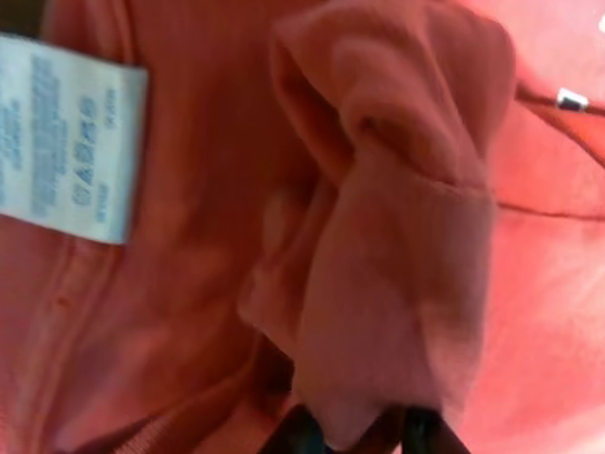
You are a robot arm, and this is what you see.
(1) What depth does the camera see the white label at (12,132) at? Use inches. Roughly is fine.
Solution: Depth: 4in.
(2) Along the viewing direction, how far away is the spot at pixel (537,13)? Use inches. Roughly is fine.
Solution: 5in.
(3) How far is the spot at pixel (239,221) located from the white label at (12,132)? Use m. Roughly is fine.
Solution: They're about 0.04m apart.
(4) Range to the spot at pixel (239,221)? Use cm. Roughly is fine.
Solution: About 12cm.
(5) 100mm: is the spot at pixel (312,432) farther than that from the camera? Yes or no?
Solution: no
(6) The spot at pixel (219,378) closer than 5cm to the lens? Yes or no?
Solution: no
